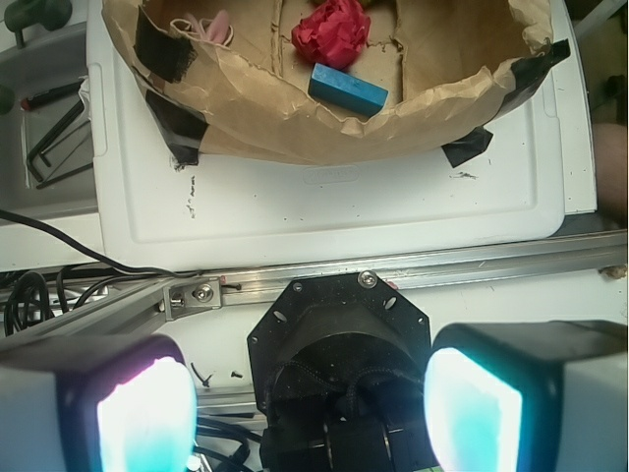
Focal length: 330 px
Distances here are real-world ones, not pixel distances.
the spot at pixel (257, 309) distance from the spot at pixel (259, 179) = 11 cm
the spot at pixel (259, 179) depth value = 29 cm
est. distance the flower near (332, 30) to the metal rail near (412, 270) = 20 cm
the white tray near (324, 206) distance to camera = 28 cm
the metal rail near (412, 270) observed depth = 28 cm
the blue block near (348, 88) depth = 25 cm
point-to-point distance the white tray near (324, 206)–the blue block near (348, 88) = 10 cm
